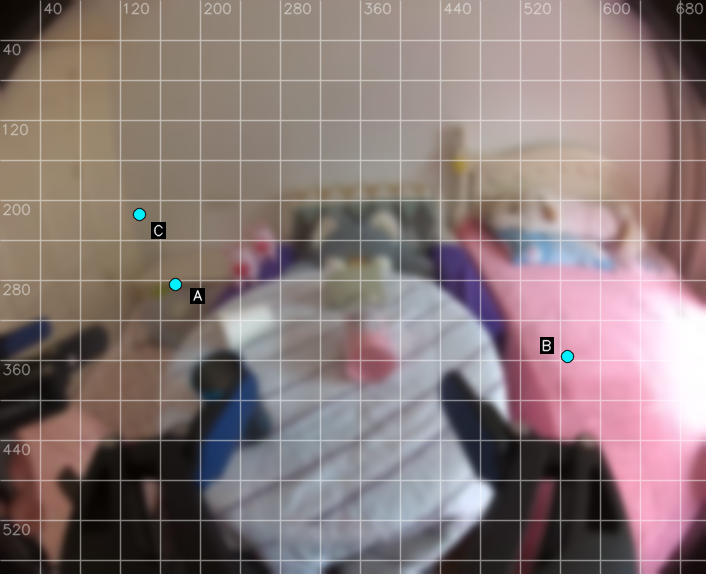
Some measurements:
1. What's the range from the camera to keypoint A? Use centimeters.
131.1 cm
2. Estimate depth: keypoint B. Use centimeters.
51.6 cm
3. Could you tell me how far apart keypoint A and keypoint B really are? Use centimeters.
173.3 cm
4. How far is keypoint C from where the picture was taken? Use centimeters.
152.7 cm
